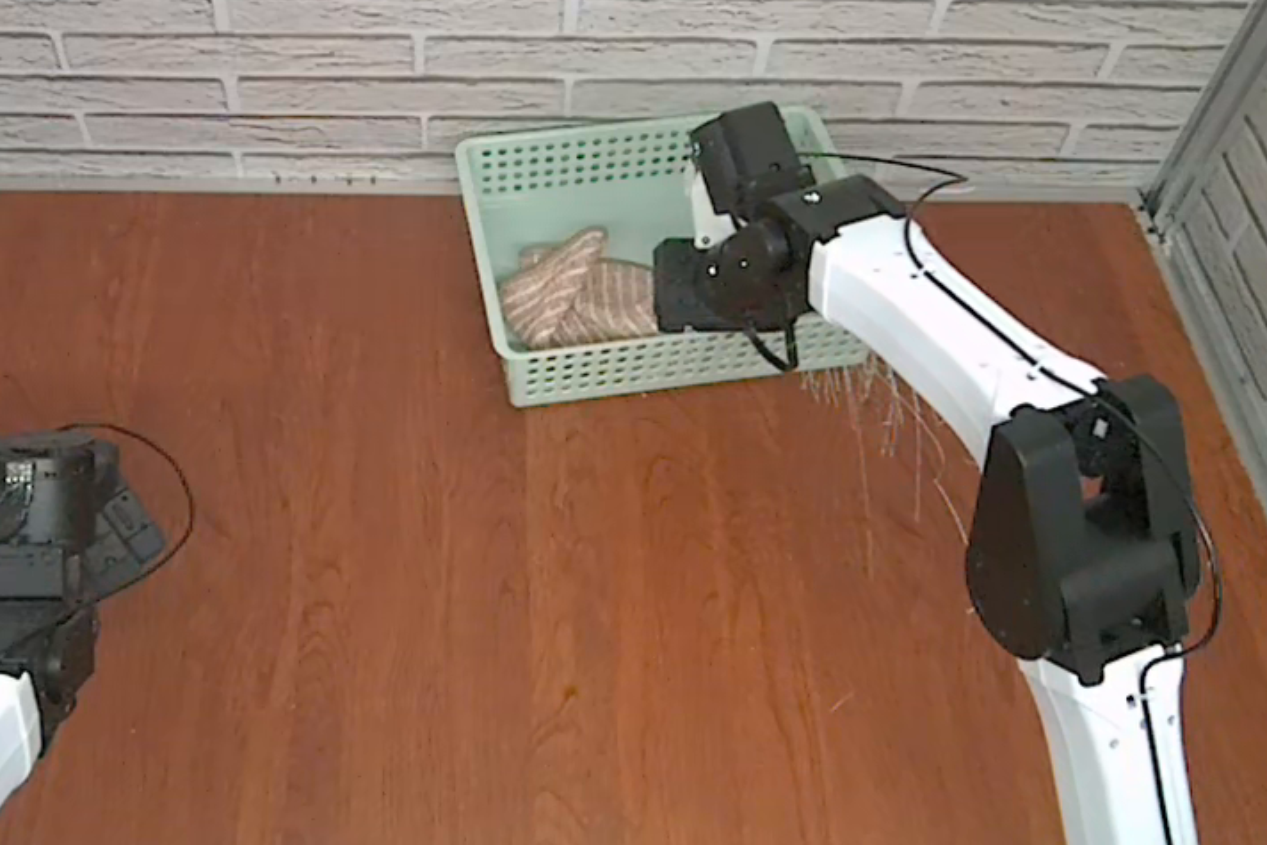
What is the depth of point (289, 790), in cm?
87.9
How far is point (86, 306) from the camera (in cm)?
114.5
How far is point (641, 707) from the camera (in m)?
0.916
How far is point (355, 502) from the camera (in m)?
1.023
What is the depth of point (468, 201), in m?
1.118
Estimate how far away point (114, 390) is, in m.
1.090
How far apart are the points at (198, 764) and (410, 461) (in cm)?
28.0
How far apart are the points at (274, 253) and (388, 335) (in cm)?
14.8
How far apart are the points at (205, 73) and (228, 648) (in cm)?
51.7
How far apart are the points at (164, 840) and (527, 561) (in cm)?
32.2
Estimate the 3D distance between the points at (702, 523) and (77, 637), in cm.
52.6
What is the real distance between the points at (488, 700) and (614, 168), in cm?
51.5
